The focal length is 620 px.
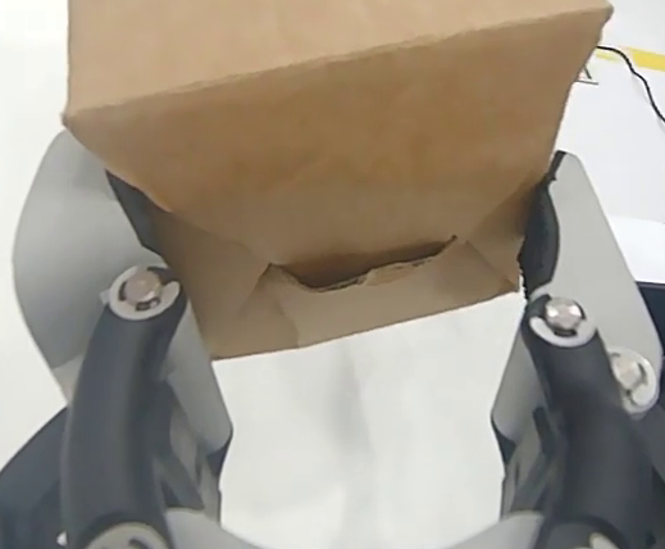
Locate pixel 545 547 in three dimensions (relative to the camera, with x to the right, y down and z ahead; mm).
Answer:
(21, 27, 64)

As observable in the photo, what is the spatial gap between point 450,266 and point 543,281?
28 millimetres

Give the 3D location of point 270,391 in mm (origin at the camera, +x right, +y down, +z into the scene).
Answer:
(-29, 54, 303)

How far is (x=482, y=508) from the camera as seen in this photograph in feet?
0.972

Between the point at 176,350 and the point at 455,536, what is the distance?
0.236 metres

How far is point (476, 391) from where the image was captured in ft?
1.082

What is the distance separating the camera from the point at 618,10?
193.9 centimetres

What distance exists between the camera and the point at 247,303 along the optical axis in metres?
0.118

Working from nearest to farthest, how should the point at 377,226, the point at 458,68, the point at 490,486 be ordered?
the point at 458,68
the point at 377,226
the point at 490,486

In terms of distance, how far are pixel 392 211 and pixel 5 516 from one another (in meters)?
0.068

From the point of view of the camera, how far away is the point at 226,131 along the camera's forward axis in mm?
82

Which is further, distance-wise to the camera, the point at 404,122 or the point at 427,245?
the point at 427,245

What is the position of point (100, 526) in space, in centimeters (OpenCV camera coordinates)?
(-2.4, 2.6, 6.8)

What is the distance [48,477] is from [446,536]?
9.27 inches

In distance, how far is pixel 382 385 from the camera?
0.318 meters

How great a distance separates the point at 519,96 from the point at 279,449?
0.231 metres

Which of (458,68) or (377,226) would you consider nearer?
(458,68)

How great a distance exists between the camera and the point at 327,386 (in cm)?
31.1

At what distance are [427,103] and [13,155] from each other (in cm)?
32.1

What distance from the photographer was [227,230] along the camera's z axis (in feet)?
0.329

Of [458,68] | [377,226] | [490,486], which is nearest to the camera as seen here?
[458,68]

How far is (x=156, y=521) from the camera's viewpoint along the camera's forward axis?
0.227ft
